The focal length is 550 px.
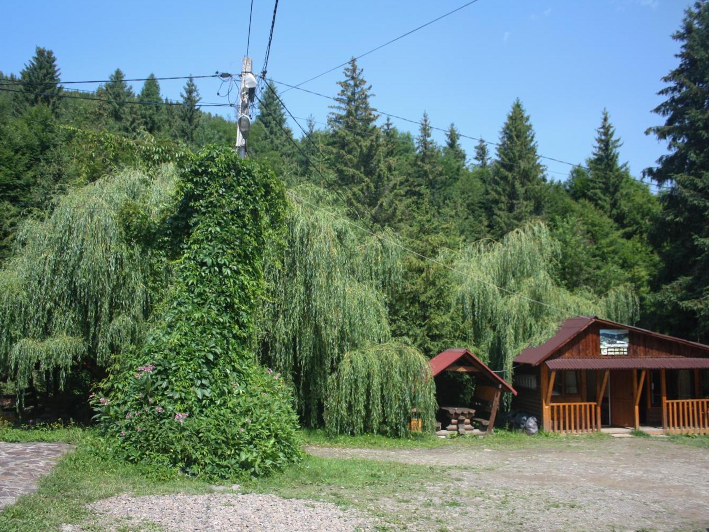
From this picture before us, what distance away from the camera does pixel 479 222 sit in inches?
1584

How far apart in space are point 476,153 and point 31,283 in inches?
2255

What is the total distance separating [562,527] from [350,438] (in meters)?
7.65

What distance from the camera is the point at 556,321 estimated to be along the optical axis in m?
19.2

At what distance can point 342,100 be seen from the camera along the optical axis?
1565 inches

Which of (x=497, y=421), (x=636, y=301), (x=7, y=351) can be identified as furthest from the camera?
(x=636, y=301)

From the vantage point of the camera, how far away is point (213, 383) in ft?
28.1

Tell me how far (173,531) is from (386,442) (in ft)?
29.2

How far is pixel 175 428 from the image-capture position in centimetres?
785

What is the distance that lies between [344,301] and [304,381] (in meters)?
2.39

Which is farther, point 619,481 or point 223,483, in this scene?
point 619,481

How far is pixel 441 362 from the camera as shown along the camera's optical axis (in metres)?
15.8

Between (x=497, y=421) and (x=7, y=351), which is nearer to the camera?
(x=7, y=351)

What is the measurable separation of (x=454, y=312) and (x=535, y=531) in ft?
42.4

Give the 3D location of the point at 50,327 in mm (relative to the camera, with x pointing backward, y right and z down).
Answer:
(-13177, -7328, 1467)

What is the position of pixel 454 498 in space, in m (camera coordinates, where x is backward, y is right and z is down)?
(-7.77, 1.39, 3.25)

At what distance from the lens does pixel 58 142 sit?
28431mm

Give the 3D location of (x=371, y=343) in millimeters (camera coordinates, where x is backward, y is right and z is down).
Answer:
(-14819, 446, 2077)

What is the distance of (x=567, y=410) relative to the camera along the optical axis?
17.6 metres

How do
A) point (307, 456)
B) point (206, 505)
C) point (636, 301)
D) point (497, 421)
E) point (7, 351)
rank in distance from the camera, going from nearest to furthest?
point (206, 505), point (307, 456), point (7, 351), point (497, 421), point (636, 301)

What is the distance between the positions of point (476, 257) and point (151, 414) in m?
14.7

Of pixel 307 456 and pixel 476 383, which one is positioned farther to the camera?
pixel 476 383

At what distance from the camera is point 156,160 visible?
1308 cm
